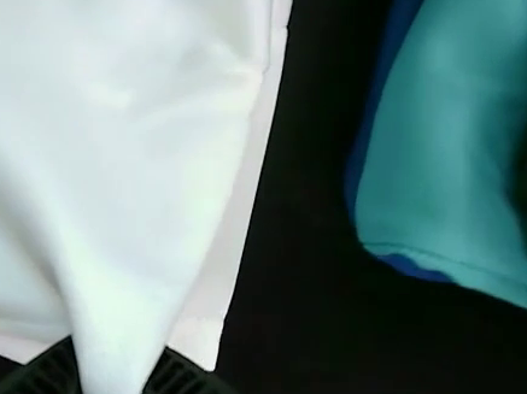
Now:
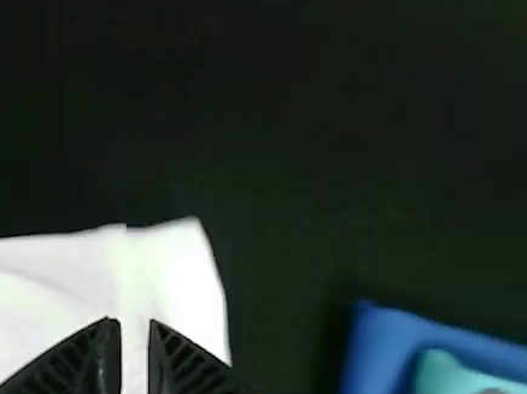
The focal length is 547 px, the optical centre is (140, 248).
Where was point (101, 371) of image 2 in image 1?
on the gripper
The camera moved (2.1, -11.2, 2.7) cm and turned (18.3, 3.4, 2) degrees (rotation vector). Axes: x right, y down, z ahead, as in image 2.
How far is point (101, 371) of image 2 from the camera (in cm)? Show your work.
Match in image 1: it moves with the camera, so can't triangulate
Depth by eye ~ 11.9 cm
